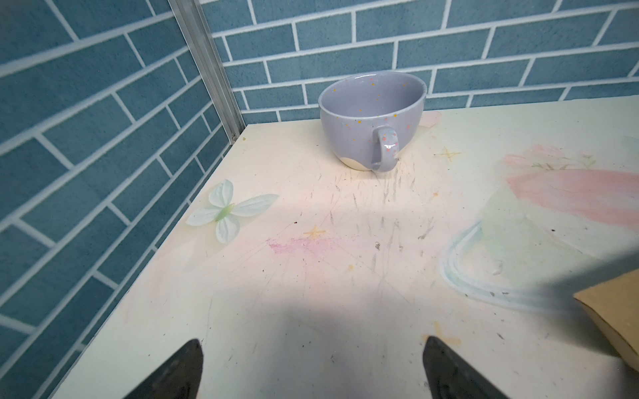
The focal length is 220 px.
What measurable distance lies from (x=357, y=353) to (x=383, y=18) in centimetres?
40.6

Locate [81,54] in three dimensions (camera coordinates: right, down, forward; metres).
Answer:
(-0.245, -0.165, 0.241)

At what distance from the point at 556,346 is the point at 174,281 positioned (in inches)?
12.44

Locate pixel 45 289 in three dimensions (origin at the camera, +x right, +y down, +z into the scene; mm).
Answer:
(-260, 64, 219)

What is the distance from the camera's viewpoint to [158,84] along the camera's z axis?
327 mm

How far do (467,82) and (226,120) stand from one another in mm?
438

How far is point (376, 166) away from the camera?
245 mm

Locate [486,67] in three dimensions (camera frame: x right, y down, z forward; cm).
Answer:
(26.8, -21.4, 34.3)

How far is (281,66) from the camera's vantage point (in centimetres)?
40.2

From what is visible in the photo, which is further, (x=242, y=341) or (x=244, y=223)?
(x=244, y=223)

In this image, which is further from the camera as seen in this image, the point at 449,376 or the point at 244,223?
the point at 244,223

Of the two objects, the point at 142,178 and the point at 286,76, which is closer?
the point at 142,178

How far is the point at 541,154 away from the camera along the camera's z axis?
26.1 cm

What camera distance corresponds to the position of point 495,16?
30.3 centimetres

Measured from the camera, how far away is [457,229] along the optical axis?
215 mm

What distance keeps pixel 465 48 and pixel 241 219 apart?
0.397 metres

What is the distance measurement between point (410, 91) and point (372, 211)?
0.147 metres

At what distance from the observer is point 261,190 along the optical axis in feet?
1.000

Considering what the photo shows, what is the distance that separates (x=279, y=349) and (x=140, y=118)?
32.9cm

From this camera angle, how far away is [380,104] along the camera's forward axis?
30.9cm

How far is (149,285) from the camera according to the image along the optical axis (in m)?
0.235

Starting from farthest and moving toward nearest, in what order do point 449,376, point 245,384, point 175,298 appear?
point 175,298
point 245,384
point 449,376

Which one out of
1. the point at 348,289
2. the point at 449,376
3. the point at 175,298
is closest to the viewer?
the point at 449,376
